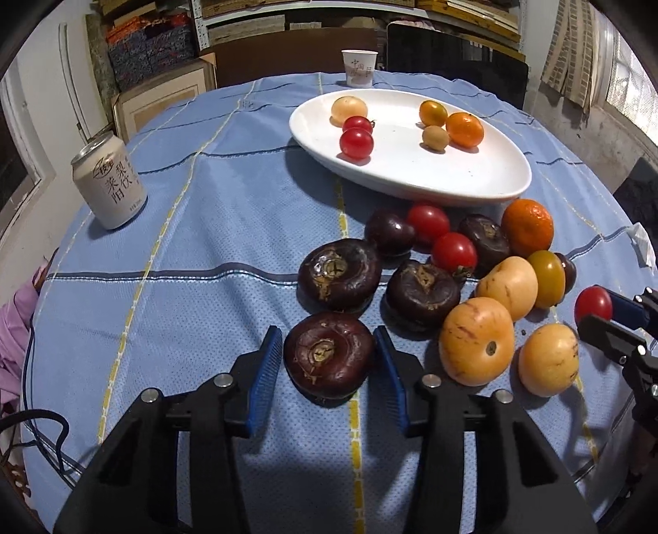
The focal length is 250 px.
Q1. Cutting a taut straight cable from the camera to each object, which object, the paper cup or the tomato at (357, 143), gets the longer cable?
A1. the paper cup

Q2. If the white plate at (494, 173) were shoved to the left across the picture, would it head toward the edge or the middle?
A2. the middle

